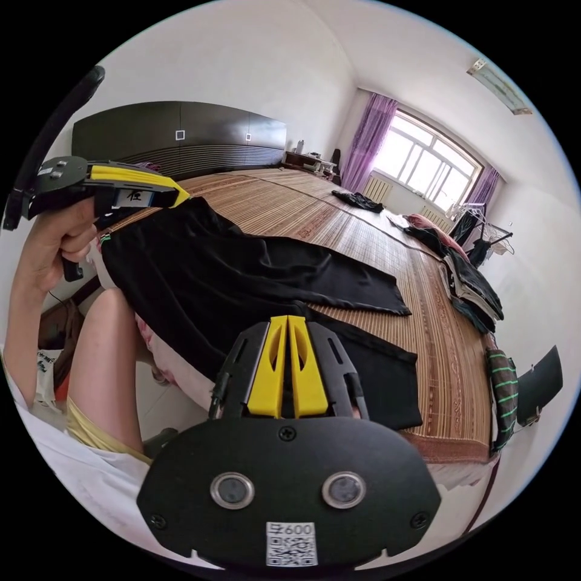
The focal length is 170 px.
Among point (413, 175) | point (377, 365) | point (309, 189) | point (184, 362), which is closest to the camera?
point (184, 362)

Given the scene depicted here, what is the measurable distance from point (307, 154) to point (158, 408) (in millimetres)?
3108

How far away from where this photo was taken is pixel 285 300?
13.92 inches

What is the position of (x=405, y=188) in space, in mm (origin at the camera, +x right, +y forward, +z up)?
(2598, 2888, 2459)

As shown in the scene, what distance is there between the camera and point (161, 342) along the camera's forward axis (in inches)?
9.77

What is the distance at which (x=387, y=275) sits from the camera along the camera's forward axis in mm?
536

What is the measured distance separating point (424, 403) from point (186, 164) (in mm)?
1617

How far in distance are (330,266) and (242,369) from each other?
451 millimetres

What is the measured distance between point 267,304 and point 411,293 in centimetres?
52.1

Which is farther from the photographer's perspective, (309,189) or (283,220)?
(309,189)

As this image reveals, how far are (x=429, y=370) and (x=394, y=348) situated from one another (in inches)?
4.88

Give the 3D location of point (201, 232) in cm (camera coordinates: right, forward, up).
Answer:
(-25.5, 42.6, 18.2)

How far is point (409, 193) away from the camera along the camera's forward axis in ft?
9.517

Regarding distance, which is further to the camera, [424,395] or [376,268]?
[376,268]

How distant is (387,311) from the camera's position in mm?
424

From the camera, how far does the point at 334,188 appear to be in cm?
135.3

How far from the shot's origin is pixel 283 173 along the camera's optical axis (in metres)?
1.344

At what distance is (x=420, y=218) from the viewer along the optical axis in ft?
3.737

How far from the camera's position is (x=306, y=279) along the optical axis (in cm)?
41.8

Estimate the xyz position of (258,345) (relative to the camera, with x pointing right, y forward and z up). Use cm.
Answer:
(-1.7, 8.7, -2.6)

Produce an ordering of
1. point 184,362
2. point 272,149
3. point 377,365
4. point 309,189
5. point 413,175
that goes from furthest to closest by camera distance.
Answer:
point 413,175, point 272,149, point 309,189, point 377,365, point 184,362

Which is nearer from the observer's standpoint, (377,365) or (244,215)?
(377,365)

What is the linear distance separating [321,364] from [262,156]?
6.667ft
